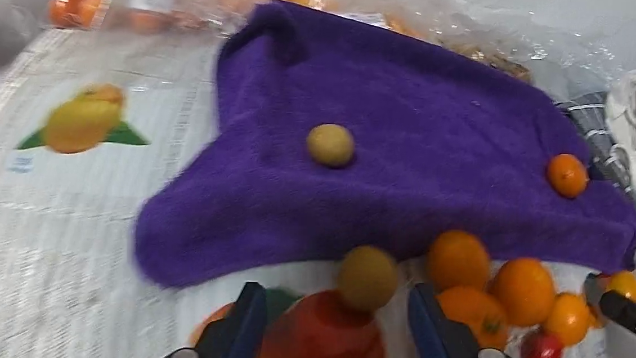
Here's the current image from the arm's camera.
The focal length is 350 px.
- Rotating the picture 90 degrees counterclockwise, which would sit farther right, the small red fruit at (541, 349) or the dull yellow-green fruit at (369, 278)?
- the small red fruit
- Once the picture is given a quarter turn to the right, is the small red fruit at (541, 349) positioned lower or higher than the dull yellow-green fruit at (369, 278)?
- lower
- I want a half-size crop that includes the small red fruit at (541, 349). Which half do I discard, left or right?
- left
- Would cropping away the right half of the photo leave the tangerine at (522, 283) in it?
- no
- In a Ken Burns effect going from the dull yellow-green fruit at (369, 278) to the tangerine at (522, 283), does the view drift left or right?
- right
